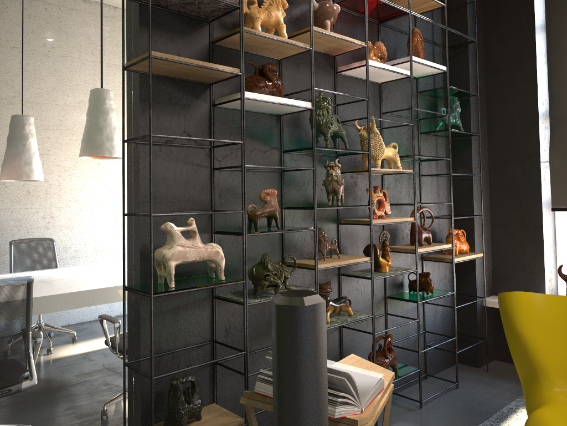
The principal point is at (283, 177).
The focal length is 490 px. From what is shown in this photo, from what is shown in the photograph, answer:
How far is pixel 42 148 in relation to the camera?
2.09m

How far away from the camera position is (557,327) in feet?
8.93

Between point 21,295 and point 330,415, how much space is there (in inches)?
52.5

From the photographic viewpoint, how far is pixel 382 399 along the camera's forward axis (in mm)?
2208

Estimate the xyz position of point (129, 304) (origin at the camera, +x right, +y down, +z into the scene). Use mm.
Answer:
(-728, 602, 2319)

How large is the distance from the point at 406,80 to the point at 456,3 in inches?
40.3

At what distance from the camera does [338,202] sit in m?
2.91

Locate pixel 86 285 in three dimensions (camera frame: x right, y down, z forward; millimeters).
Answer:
(-881, 481, 2185)

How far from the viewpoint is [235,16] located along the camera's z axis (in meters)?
2.73

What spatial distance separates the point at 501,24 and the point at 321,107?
2.39m

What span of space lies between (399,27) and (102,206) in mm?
2682

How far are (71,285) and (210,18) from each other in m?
1.49

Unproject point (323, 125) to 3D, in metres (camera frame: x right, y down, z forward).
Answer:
(0.24, -0.31, 2.90)

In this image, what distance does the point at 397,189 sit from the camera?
3.72m

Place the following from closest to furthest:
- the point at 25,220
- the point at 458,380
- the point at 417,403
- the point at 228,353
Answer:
the point at 25,220, the point at 228,353, the point at 417,403, the point at 458,380

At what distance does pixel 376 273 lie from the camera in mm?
3220

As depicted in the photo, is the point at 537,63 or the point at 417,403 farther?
the point at 537,63

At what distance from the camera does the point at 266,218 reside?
2824 millimetres

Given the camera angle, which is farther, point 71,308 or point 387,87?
point 387,87

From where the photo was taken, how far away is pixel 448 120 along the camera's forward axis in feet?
12.3

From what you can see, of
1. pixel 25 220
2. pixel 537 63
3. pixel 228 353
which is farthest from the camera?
pixel 537 63

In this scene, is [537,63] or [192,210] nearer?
[192,210]

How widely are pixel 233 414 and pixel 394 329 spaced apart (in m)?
1.62
